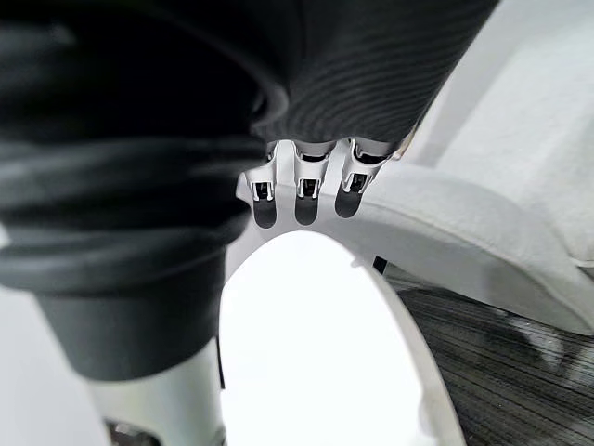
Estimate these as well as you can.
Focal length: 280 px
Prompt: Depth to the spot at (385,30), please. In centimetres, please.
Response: The depth of the spot at (385,30) is 4.9 centimetres.

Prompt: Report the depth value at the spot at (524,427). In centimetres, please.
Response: The spot at (524,427) has a depth from the camera of 50.4 centimetres.

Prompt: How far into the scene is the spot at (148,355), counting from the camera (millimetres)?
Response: The z-distance from the camera to the spot at (148,355) is 61 millimetres.

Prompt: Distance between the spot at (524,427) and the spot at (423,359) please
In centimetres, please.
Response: Measured in 3D, the distance from the spot at (524,427) to the spot at (423,359) is 56.7 centimetres.

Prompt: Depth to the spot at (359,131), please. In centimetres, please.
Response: From where the picture was taken, the spot at (359,131) is about 7.6 centimetres away.

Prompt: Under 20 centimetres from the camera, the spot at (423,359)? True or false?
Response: True.

